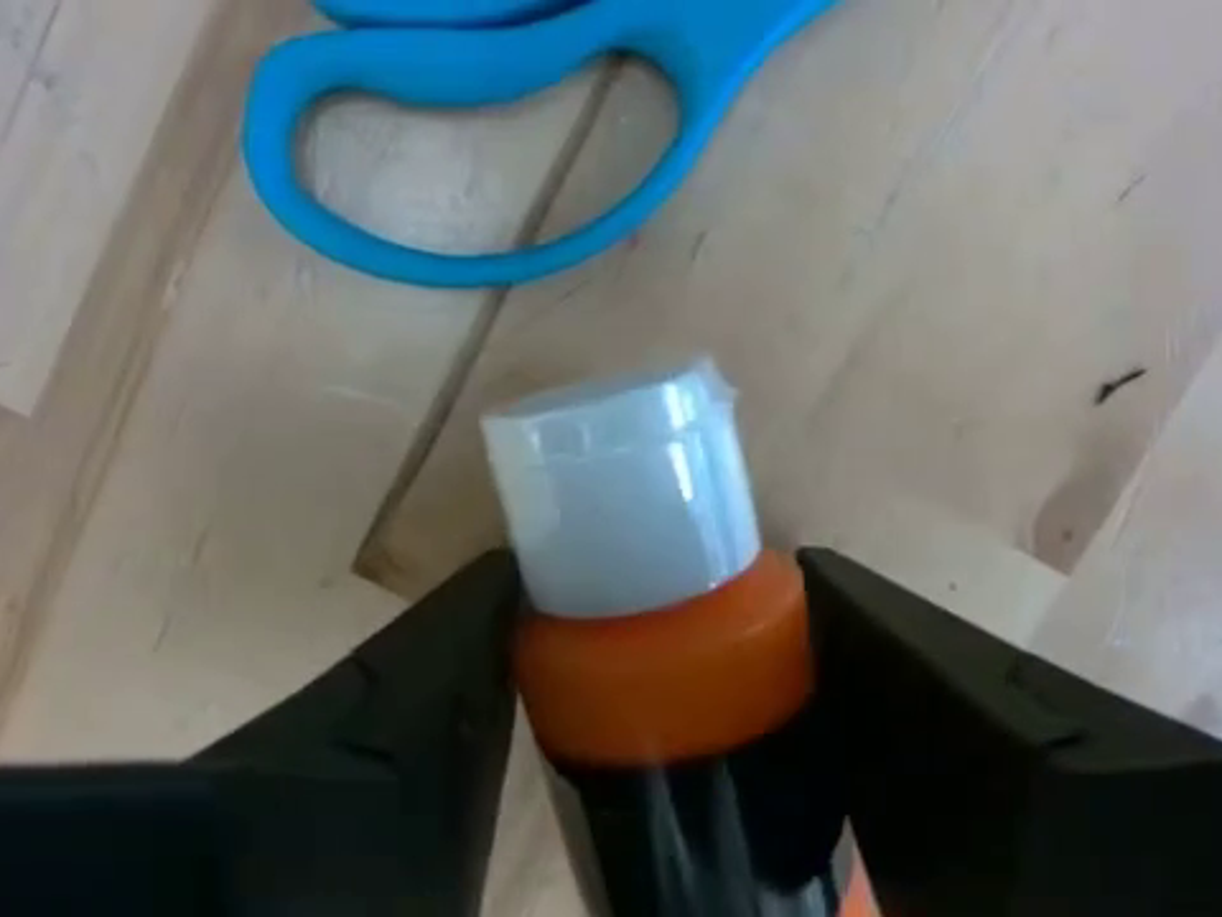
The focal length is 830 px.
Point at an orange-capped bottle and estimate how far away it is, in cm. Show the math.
Position in the image: (665, 671)
Edges: (517, 684), (807, 630)
Span in pixels = √((807 - 517)² + (684 - 630)²) = 295 px
True span ≈ 3.1 cm
Distance = focal length × true span / span in pixels = 830 × 3.1 / 295 = 8.7 cm
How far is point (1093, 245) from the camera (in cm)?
10.6
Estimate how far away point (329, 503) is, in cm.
10.6
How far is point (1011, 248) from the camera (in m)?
0.105
